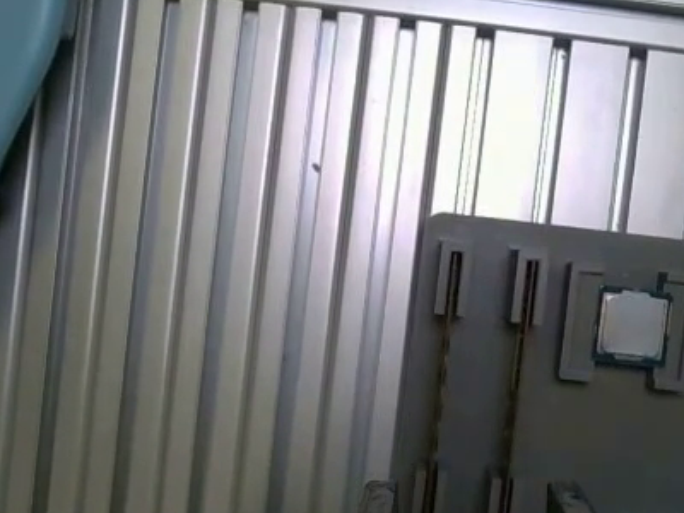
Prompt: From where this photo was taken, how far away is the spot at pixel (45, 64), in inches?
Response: roughly 12.7 inches

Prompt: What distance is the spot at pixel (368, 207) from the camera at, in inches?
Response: roughly 13.5 inches

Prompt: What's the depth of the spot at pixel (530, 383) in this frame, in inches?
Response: roughly 12.8 inches

